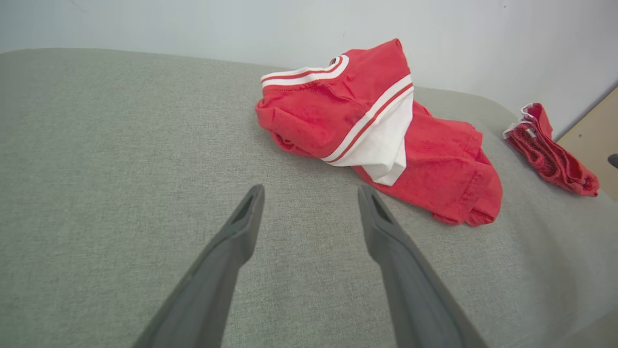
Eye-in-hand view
### Where along the depth axis is pixel 533,166, counting from the camera (mm)? Format: JSON
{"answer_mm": 361}

### What's the distance between pixel 456,264 and pixel 321,202 (mm)? Format: JSON
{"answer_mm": 142}

### Not the pixel distance, the real one: how far is pixel 473,184 from pixel 418,176 (mm)? Format: JSON
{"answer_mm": 52}

### Tell me the distance from the camera to pixel 418,176. I need it in mm. Format: JSON
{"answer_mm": 238}

